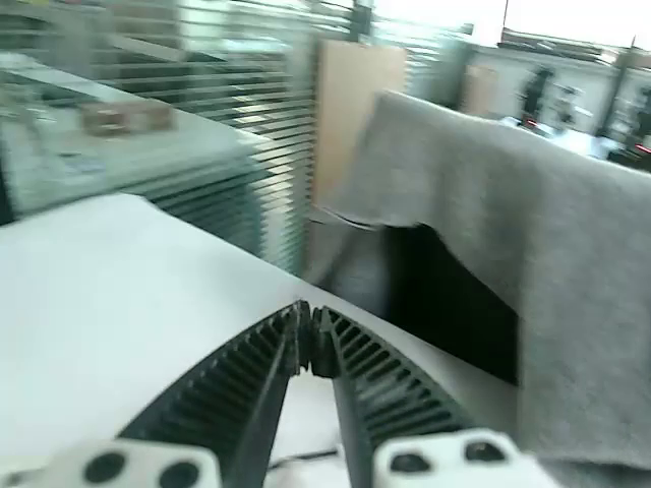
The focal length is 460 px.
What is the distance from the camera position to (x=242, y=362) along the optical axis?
0.10 meters

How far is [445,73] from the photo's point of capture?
5.833 feet

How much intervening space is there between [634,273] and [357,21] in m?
1.14

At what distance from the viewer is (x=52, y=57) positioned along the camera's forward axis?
0.79 m

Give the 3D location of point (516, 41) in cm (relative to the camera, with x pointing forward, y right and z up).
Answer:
(210.9, 89.1, 89.7)

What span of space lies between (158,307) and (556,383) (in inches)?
15.58

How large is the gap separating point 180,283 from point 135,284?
51 mm

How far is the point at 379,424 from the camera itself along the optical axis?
0.280ft

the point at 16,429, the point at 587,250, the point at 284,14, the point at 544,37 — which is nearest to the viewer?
the point at 587,250

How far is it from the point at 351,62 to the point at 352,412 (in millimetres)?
1100

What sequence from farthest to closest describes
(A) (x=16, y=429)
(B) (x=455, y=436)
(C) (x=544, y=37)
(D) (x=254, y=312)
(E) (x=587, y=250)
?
(C) (x=544, y=37)
(D) (x=254, y=312)
(A) (x=16, y=429)
(E) (x=587, y=250)
(B) (x=455, y=436)

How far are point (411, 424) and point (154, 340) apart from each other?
17.02 inches

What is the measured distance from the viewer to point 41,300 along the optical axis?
506mm

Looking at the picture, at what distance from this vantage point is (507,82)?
6.830 ft

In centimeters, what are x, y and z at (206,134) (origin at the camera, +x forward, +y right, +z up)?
(101.4, -24.8, 22.8)

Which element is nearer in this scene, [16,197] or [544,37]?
[16,197]

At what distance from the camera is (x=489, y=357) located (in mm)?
458

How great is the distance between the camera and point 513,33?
6.910ft

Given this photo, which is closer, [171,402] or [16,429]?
[171,402]

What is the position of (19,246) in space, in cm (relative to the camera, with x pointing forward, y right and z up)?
(59.5, -38.5, -1.0)

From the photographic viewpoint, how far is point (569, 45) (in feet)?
6.56

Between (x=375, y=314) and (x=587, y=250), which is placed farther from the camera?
(x=375, y=314)

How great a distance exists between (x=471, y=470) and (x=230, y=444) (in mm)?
40
